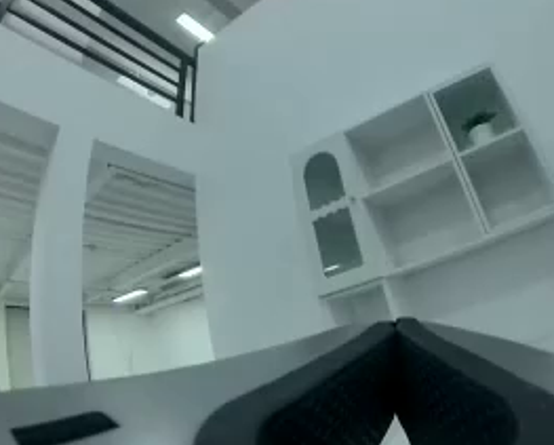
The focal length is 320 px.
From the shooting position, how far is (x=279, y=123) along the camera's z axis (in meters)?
1.88

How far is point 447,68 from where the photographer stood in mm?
1245

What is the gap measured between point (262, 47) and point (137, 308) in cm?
550.1

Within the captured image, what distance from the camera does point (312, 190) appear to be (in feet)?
4.46

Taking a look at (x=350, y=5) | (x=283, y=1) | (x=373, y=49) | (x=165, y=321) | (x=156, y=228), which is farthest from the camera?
(x=165, y=321)

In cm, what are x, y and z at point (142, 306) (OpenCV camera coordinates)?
(-250.3, 155.0, 613.4)

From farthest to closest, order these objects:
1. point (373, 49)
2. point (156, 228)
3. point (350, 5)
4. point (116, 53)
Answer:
point (156, 228) > point (116, 53) > point (350, 5) > point (373, 49)

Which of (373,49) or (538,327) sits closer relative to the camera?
(538,327)

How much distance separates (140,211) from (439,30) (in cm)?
288.2

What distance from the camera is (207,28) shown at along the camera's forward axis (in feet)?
13.79

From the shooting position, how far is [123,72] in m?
2.47

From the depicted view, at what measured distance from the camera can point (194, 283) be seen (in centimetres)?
503.0

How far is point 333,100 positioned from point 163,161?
47.06 inches

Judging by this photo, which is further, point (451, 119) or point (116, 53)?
point (116, 53)

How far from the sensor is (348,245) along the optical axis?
3.990 feet

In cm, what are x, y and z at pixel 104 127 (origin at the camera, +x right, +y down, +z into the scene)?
(-104.9, -51.3, 187.7)

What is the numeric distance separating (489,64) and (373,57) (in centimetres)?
74.4

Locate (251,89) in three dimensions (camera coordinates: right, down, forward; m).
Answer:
(-0.207, -0.886, 2.119)

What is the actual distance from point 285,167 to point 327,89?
503mm

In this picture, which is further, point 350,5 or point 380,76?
point 350,5

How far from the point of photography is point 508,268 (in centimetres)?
100.4

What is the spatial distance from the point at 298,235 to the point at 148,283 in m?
4.04

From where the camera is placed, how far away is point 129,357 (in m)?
5.79
